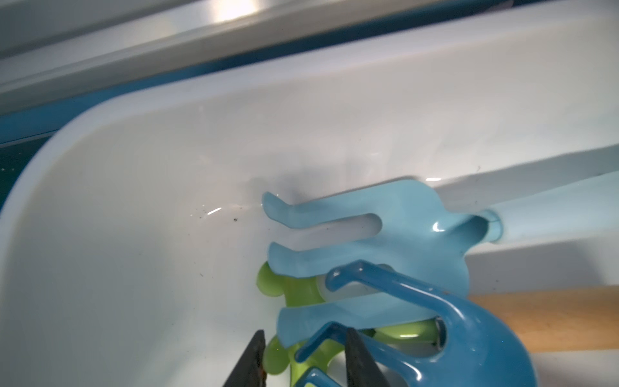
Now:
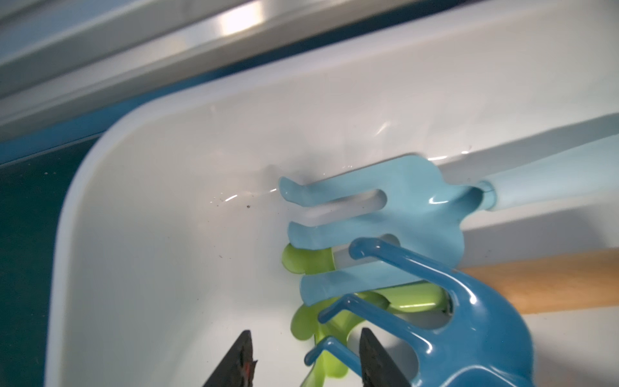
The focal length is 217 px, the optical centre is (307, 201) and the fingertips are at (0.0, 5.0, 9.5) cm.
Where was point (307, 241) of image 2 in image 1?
[291, 267]
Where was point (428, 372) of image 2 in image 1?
out of view
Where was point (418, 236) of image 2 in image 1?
[416, 267]
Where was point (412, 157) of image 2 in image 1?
[409, 182]
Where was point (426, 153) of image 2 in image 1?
[424, 176]
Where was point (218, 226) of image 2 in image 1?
[199, 244]
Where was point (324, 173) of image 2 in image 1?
[316, 192]
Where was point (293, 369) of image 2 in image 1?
out of view
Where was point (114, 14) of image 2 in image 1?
out of view
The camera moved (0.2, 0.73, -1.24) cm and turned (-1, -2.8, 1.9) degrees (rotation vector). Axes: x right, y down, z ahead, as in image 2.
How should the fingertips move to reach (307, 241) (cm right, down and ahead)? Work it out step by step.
In image 1: (291, 267)
Lens distortion: small, but non-square pixels can throw off triangulation
Depth ≈ 12.7 cm
Right of the camera = (x - centre x) * depth / focal length = (307 - 307) * 12.7 / 217 = 0.0 cm
Down from the camera = (y - centre y) * depth / focal length = (241 - 201) * 12.7 / 217 = 2.3 cm
Offset = (right, down, depth) - fingertips = (0.0, 2.3, 12.7) - (0.0, 5.0, 9.5) = (0.0, -2.7, 3.2) cm
Is that point where the fingertips would close? no
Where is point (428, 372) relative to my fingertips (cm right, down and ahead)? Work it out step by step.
In image 1: out of view, so can't triangulate
Depth ≈ 9.8 cm
Right of the camera ≈ 5.5 cm
Down from the camera ≈ 7.3 cm
Offset = (right, down, depth) - fingertips = (5.5, 7.3, 9.8) - (0.0, 5.0, 9.5) = (5.5, 2.3, 0.3) cm
Is that point where the fingertips would close? no
